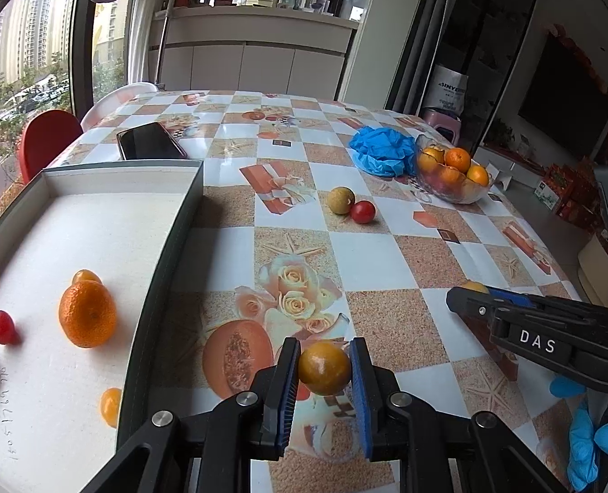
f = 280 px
Compared to the shallow white-lined tray at pixel (159, 264), how much farther from the lens is the patterned tablecloth at pixel (431, 260) in mm? Answer in a sentence.
The patterned tablecloth at pixel (431, 260) sits 97 mm further back.
The small orange kumquat at pixel (324, 368) vs the dark phone at pixel (151, 141), which is nearer the lens? Tell me briefly.
Looks like the small orange kumquat.
How far away does pixel (302, 55) sit from the point where this was shot in mm? Tell me briefly.
1318 mm, roughly.
Would you say pixel (262, 431) sits under 100 mm away from the camera? Yes or no?
yes
Which one is farther, camera-wise: pixel (416, 45) or pixel (138, 299)? Answer in a sentence.
Pixel (416, 45) is further away.
Give the depth of pixel (234, 70) relative to the camera. (Unit: mm) Answer in a sentence.
That's 1330 mm.
Which one is closer up, pixel (507, 298) or pixel (434, 137)? Tell me briefly.
Should be pixel (507, 298).
